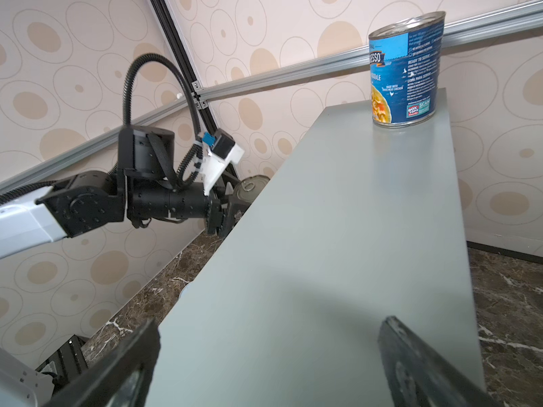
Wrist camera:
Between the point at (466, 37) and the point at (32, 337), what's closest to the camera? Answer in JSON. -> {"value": "point at (466, 37)"}
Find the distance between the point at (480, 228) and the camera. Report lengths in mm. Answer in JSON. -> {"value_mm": 539}
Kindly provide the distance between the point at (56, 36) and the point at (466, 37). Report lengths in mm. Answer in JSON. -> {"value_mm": 885}
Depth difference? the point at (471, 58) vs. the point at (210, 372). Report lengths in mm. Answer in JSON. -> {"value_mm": 239}
